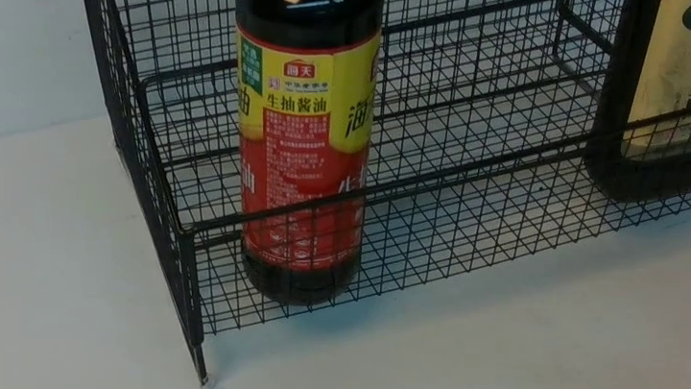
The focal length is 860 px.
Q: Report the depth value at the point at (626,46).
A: 49.1 centimeters.
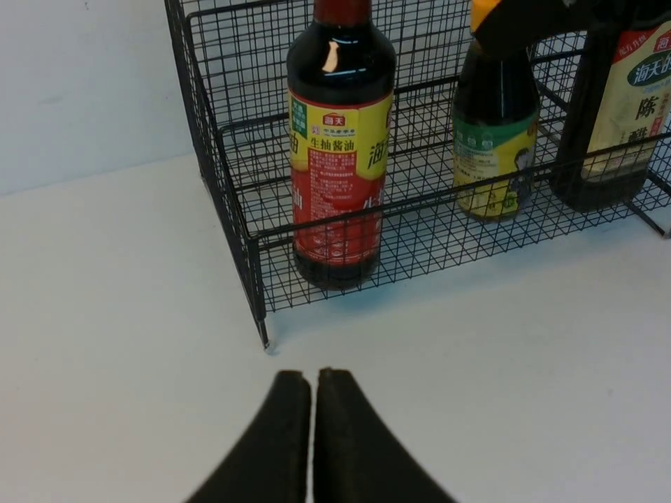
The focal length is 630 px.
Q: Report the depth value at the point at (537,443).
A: 41.5 centimeters.
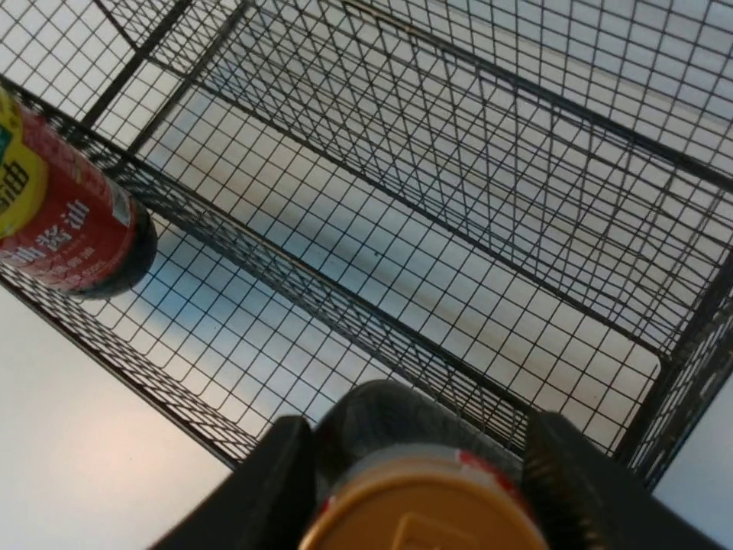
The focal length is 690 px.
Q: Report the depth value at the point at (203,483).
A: 40.0 centimeters.
